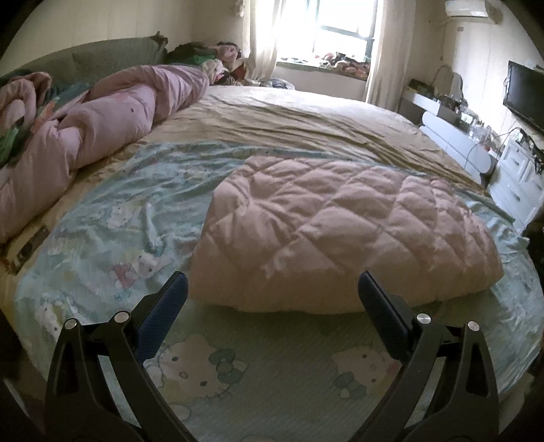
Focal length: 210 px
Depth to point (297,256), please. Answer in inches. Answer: Looks like 7.9 inches.
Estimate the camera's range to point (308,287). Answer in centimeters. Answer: I'd say 19.5 centimeters.
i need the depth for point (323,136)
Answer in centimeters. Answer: Roughly 70.5 centimeters.
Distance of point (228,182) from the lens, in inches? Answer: It's about 11.2 inches away.
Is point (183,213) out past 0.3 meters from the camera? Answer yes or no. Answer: yes
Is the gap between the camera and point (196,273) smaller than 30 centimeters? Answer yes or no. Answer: yes
